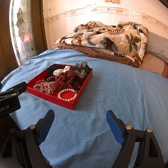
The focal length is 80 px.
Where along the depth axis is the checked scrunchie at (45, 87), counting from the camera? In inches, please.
Approximately 10.7 inches.
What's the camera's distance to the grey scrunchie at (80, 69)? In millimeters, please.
About 361 millimeters.
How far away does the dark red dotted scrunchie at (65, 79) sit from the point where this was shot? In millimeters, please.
Roughly 311 millimeters.
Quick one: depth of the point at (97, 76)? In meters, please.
It's roughly 0.399 meters from the lens.
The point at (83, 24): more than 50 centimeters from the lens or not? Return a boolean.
true
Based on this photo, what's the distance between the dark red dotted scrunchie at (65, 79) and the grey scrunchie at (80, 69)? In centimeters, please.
Looks like 8.9 centimeters.
